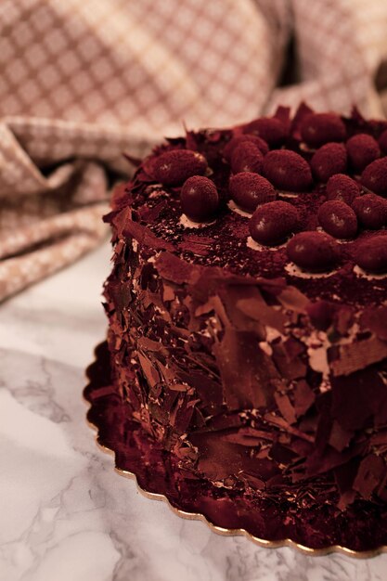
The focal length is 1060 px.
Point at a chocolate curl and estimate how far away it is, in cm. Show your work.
Location: (245, 370)
Opposite edges: (229, 329), (258, 406)
Apparent span = √((258 - 229)² + (406 - 329)²) = 82 px
Real span ≈ 3.3 cm
Depth = focal length · real span / apparent span = 1060 · 3.3 / 82 = 42.7 cm
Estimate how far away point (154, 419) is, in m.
0.477
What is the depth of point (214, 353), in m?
0.426
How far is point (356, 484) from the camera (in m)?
0.431
